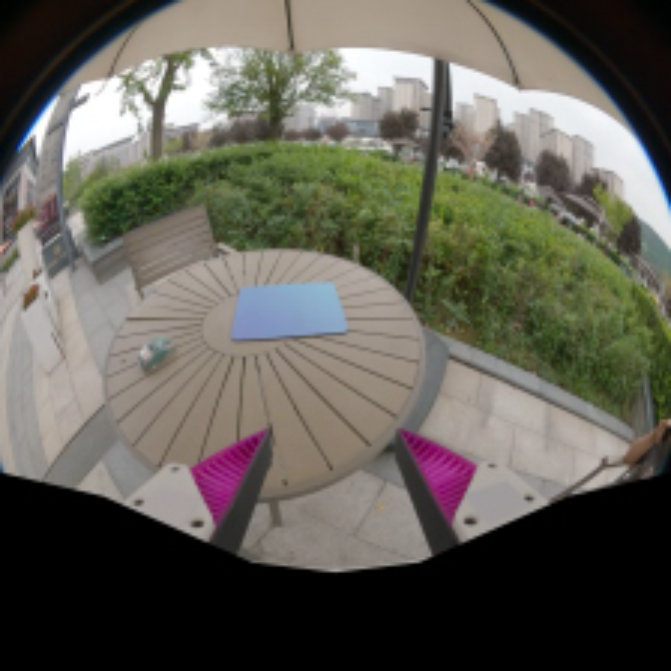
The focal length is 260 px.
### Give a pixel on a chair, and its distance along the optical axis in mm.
(x=172, y=241), 1059 mm

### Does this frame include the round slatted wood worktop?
Yes

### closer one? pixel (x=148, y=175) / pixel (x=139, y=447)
Pixel (x=139, y=447).

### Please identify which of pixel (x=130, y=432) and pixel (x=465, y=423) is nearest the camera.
I'd say pixel (x=130, y=432).

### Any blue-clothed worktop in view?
No

